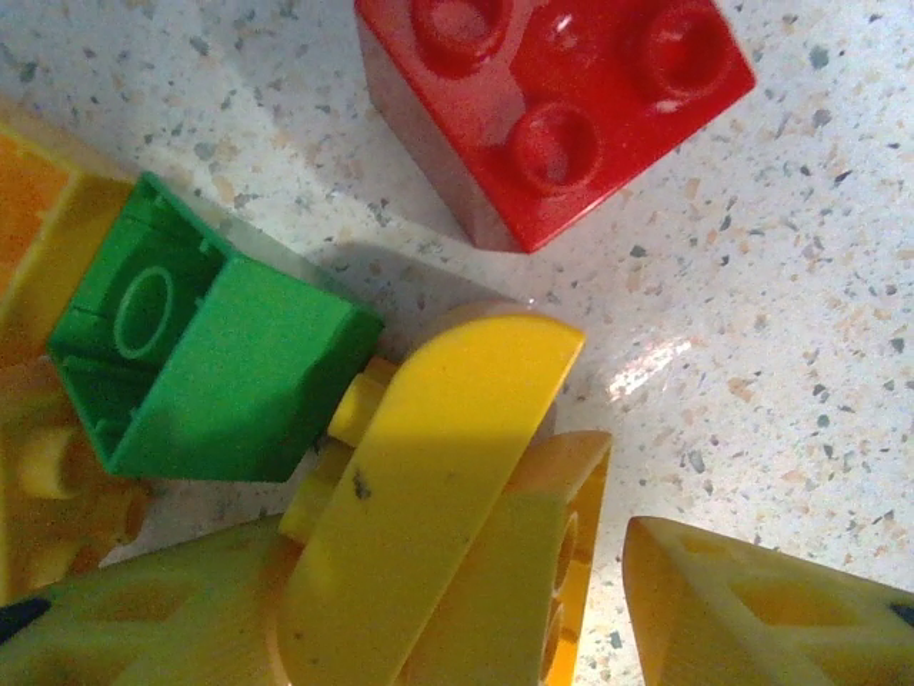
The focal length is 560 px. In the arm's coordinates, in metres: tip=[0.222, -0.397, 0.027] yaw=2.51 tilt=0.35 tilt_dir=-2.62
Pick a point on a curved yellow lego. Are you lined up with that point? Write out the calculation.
Curved yellow lego: at (461, 410)
Going straight down, the gripper lands at: (464, 546)
Gap right in the picture: about -0.004 m
Gap up in the picture: about 0.029 m
Picture right, in the arm's axes = (cos(yaw), sin(yaw)) = (cos(2.51), sin(2.51)) = (-0.807, 0.590)
Picture up, in the arm's axes = (-sin(yaw), cos(yaw)) = (-0.590, -0.807)
Move = gap right * picture right + gap up * picture up = -0.004 * (-0.807, 0.590) + 0.029 * (-0.590, -0.807) = (-0.014, -0.026) m
New position = tip + move = (0.222, -0.397) + (-0.014, -0.026) = (0.208, -0.423) m
Length of the move = sqrt((-0.014)^2 + (-0.026)^2) = 0.030 m
Lined up (within 0.02 m)? 0.030 >= 0.02, so no
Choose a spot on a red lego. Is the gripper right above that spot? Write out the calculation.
Red lego: at (529, 106)
Going straight down, the gripper lands at: (464, 546)
Gap right in the picture: about 0.003 m
Gap up in the picture: about 0.064 m
Picture right, in the arm's axes = (cos(yaw), sin(yaw)) = (cos(2.51), sin(2.51)) = (-0.807, 0.590)
Picture up, in the arm's axes = (-sin(yaw), cos(yaw)) = (-0.590, -0.807)
Move = gap right * picture right + gap up * picture up = 0.003 * (-0.807, 0.590) + 0.064 * (-0.590, -0.807) = (-0.040, -0.050) m
New position = tip + move = (0.222, -0.397) + (-0.040, -0.050) = (0.182, -0.447) m
Length of the move = sqrt((-0.040)^2 + (-0.050)^2) = 0.064 m
Lined up (within 0.02 m)? 0.064 >= 0.02, so no
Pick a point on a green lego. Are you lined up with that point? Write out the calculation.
Green lego: at (204, 363)
Going straight down, the gripper lands at: (464, 546)
Gap right in the picture: about -0.035 m
Gap up in the picture: about 0.035 m
Picture right, in the arm's axes = (cos(yaw), sin(yaw)) = (cos(2.51), sin(2.51)) = (-0.807, 0.590)
Picture up, in the arm's axes = (-sin(yaw), cos(yaw)) = (-0.590, -0.807)
Move = gap right * picture right + gap up * picture up = -0.035 * (-0.807, 0.590) + 0.035 * (-0.590, -0.807) = (0.008, -0.049) m
New position = tip + move = (0.222, -0.397) + (0.008, -0.049) = (0.230, -0.446) m
Length of the move = sqrt(0.008^2 + (-0.049)^2) = 0.050 m
Lined up (within 0.02 m)? 0.050 >= 0.02, so no
